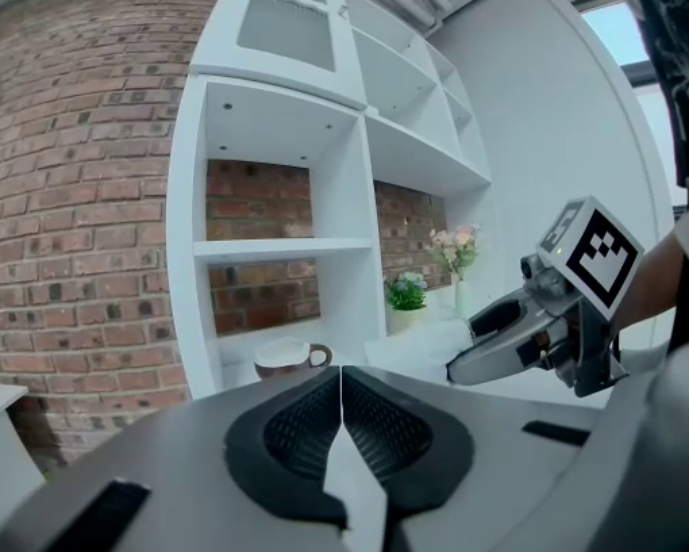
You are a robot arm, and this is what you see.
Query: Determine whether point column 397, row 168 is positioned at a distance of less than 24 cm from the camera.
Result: no
